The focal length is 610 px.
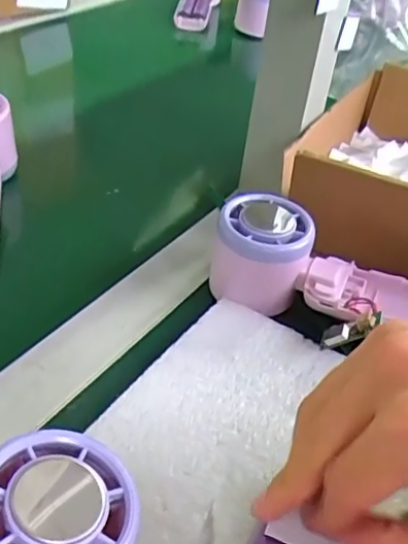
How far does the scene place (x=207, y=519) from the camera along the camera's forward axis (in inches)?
10.17

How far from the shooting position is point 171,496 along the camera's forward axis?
0.865ft

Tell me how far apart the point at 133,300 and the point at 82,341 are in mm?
42

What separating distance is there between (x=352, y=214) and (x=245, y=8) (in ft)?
1.596

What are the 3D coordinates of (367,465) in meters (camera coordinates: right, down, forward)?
(0.051, 0.061, 0.194)

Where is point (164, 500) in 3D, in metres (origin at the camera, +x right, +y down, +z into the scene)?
(-0.017, 0.098, 0.262)

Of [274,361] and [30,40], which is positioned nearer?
[274,361]

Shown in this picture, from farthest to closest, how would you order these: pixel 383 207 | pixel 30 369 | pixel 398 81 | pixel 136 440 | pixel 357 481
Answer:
pixel 398 81
pixel 383 207
pixel 30 369
pixel 136 440
pixel 357 481

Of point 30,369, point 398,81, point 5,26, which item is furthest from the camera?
point 5,26

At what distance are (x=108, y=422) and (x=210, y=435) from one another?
49 millimetres

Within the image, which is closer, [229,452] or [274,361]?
[229,452]

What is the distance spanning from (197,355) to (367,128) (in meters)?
0.316

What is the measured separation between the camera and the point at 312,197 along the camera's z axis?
398 millimetres

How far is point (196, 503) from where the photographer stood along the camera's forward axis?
0.263 metres

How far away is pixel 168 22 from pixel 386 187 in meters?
0.555

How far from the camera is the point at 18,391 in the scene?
1.006 ft

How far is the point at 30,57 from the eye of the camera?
0.781 m

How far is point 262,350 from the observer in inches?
13.13

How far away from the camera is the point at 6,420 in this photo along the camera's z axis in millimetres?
293

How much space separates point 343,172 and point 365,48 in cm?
21.2

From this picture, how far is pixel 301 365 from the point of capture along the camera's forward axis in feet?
1.083

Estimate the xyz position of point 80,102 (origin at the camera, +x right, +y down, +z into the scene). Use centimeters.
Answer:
(-17.2, -23.7, 85.7)

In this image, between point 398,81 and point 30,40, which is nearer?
point 398,81
